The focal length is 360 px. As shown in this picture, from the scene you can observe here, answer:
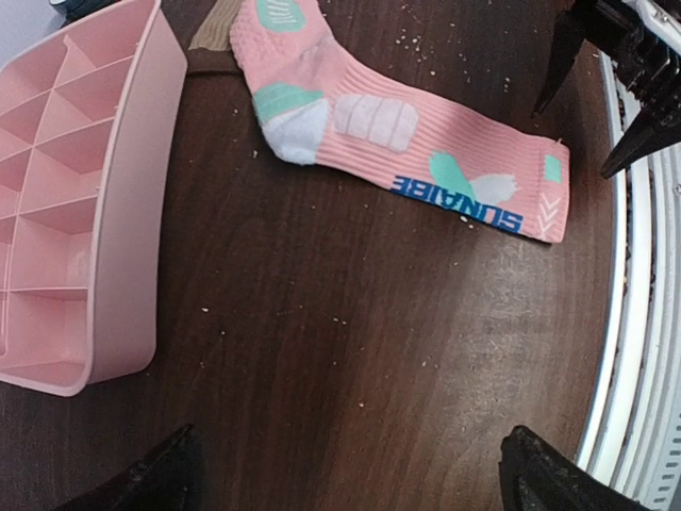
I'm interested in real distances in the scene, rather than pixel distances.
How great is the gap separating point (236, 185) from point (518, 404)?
256mm

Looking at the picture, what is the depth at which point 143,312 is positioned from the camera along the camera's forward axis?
0.216 m

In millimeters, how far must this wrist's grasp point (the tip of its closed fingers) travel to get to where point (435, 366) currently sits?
143

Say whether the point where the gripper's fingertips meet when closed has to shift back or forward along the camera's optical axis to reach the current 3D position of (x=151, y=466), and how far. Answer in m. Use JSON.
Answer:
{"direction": "back", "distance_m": 0.027}

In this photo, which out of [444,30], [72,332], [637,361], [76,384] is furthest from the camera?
[444,30]

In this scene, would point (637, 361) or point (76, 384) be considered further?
point (637, 361)

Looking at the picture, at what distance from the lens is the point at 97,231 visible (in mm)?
166

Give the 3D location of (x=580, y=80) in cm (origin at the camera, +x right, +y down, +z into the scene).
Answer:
(21.5, -17.3, 25.5)

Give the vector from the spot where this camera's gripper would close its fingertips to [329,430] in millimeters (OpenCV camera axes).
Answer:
(-15, 56, 128)

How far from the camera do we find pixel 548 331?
0.222m

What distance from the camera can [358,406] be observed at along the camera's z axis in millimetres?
223

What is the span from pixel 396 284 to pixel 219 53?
0.848 ft

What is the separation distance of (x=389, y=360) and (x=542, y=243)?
13.7 centimetres

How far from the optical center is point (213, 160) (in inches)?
10.27

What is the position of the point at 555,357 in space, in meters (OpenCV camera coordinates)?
(0.145, 0.064, 0.219)

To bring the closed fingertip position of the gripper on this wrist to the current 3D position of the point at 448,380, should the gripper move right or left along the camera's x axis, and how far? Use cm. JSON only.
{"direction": "right", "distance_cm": 6.4}

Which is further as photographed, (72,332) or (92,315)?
(72,332)

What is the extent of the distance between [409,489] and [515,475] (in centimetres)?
15.9

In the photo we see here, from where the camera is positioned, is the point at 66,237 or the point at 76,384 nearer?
the point at 76,384

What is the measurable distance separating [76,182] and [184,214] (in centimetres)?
13.1

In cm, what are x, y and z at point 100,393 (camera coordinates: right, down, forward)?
(-20.6, 10.5, 23.5)

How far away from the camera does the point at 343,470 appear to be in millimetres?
216

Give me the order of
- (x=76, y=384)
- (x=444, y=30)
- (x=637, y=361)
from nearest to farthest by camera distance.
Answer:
(x=76, y=384) → (x=637, y=361) → (x=444, y=30)

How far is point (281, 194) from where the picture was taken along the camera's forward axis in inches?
9.89

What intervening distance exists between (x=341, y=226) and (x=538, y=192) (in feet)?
0.473

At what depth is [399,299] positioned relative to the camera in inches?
9.17

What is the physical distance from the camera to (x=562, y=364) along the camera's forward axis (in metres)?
0.217
